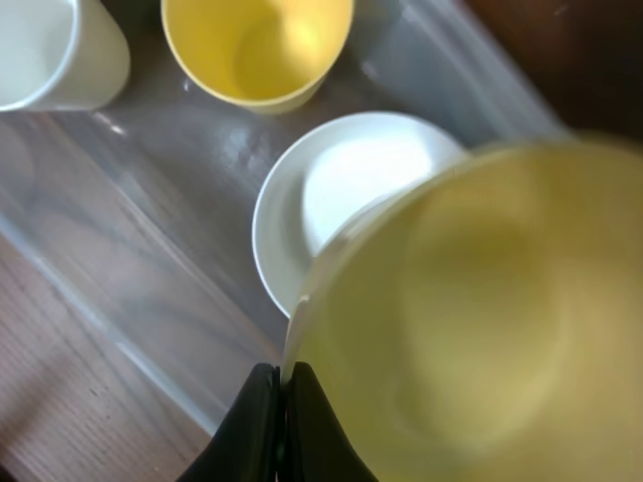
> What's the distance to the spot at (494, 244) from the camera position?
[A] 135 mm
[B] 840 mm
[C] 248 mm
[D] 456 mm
[A] 135 mm
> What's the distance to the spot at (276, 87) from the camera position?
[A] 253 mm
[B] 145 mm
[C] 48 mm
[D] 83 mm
[A] 253 mm
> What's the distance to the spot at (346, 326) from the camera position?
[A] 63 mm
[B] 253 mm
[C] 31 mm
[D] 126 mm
[D] 126 mm
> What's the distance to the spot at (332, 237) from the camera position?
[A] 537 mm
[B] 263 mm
[B] 263 mm
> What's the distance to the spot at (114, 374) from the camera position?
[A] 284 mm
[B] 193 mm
[A] 284 mm
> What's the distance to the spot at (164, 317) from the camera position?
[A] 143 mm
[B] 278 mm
[B] 278 mm
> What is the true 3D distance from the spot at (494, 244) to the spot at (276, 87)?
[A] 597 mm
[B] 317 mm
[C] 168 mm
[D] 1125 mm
[C] 168 mm
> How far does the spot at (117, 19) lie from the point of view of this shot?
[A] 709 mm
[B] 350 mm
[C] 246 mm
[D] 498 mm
[C] 246 mm
